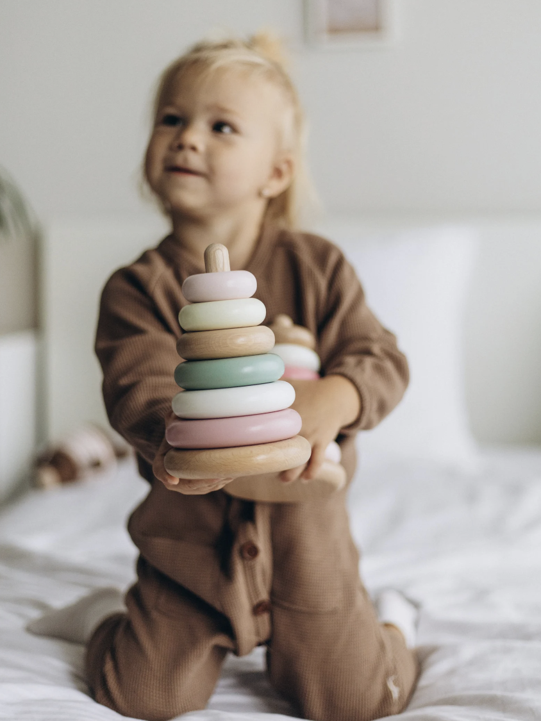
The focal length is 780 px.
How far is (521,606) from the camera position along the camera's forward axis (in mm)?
1070

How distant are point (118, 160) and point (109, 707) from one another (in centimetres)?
181

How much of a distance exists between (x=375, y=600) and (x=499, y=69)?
64.1 inches

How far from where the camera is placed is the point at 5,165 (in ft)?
7.83

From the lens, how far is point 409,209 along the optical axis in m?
2.23

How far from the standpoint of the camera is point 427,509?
4.89 feet

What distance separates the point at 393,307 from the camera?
5.99ft

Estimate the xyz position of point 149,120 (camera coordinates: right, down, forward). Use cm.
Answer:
(-34, -68, 221)

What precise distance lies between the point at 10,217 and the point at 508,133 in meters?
1.41

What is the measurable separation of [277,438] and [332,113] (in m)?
1.78

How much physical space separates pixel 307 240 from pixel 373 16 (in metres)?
1.42

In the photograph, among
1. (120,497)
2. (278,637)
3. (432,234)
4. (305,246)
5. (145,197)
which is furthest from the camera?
(432,234)

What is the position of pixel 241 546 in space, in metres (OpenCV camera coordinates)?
(-0.03, 0.20, 0.85)

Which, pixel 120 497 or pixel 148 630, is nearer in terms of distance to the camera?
pixel 148 630

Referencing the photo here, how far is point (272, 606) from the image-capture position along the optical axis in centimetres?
86

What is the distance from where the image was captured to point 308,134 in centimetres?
221

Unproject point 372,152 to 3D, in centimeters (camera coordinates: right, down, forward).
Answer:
(29, -59, 223)

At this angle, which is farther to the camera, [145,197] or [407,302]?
[407,302]

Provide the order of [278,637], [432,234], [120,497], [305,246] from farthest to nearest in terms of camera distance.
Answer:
[432,234] → [120,497] → [305,246] → [278,637]

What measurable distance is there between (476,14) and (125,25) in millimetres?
1001

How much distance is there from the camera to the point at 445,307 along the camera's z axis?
187cm

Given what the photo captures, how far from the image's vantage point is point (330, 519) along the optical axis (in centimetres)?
90

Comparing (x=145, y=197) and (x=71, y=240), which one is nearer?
(x=145, y=197)
